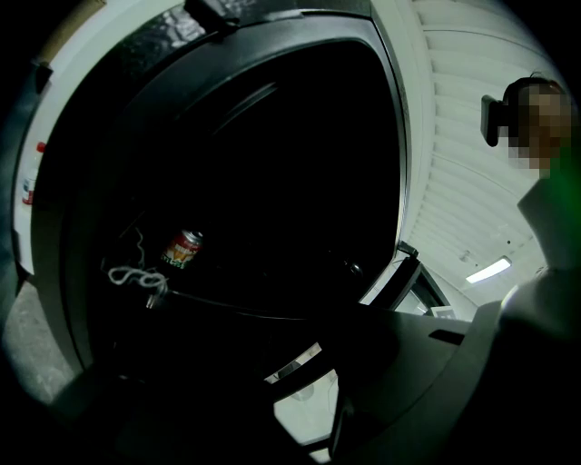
Query: How much depth separates the red drink can seen at (183,249) from the point at (376,280) (meters)?
Result: roughly 0.035 meters
Query: please estimate depth for the point at (401,248)
(Unit: meters)
Result: roughly 0.235 meters
Query: Depth-wise, which is further back, the point at (408,288) or the point at (413,205)?
Result: the point at (413,205)
Query: how far away is the point at (407,254) from the camera in this shot
(Unit: meters)
Result: roughly 0.242 meters
Query: What is the direct line distance between the point at (407,254) and the red drink can seen at (183,249) (meters)?
Result: roughly 0.445 meters
Query: What is the distance between the camera and the point at (359,299) (meters)?
Result: roughly 0.239 meters
